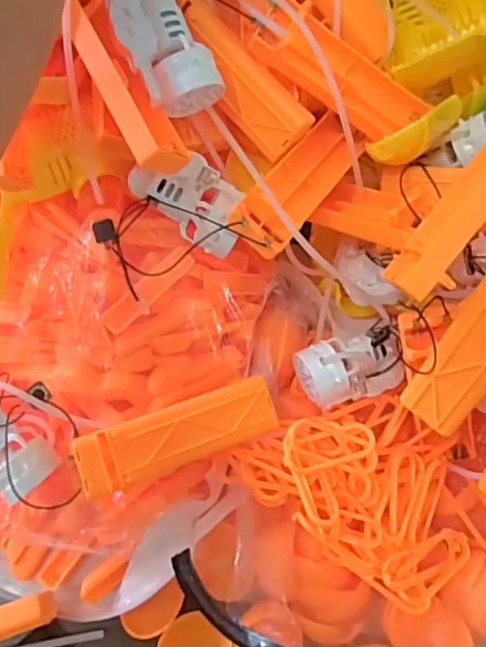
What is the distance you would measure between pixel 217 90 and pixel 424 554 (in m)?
0.28

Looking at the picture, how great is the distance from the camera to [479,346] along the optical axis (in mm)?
266

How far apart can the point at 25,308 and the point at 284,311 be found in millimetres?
163

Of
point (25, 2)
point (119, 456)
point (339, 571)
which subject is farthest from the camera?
point (339, 571)

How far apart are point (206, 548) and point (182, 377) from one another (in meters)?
0.10

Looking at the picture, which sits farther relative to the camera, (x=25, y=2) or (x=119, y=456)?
(x=119, y=456)

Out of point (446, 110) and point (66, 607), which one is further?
point (66, 607)

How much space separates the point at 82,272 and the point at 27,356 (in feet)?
0.20

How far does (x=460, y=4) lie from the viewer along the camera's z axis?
32.8cm

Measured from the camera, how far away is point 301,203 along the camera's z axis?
31.0 cm

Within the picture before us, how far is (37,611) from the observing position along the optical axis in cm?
30.8

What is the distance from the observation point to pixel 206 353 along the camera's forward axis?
0.33 metres

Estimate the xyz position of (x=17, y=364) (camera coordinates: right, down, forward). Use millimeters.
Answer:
(-133, 24, 326)

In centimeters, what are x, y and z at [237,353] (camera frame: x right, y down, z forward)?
(-0.3, 1.8, 34.5)

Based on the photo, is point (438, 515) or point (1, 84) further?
point (438, 515)

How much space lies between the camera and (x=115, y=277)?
313 millimetres

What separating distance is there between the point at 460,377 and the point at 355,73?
17.9 centimetres

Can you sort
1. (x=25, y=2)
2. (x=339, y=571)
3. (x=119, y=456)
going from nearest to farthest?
(x=25, y=2)
(x=119, y=456)
(x=339, y=571)

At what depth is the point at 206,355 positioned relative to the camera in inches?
13.10

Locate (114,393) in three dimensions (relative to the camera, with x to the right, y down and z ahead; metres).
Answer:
(-0.074, 0.040, 0.319)

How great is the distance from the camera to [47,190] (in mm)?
316

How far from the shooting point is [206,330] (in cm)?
32.9
